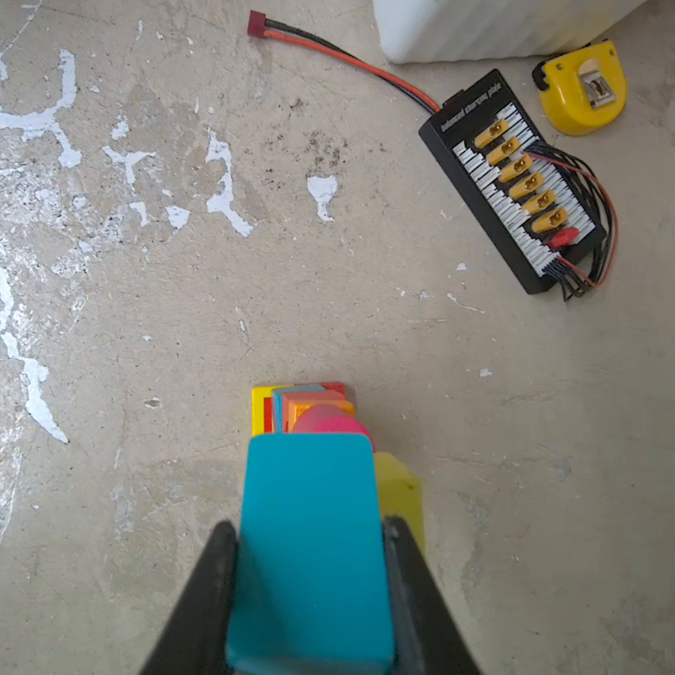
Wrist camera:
Since the teal block at (308, 625) won't move, the connector board at (477, 137) must go to the left in the image to meet it.
Pushing the yellow block at (399, 487) to the connector board at (477, 137) moves it, in depth from the camera, farther
The vertical direction in the picture that takes the connector board at (477, 137) to the yellow block at (399, 487) is down.
the on-screen vertical direction for getting the connector board at (477, 137) to the teal block at (308, 625) is down
toward the connector board at (477, 137), the camera-relative depth direction for the teal block at (308, 625): farther
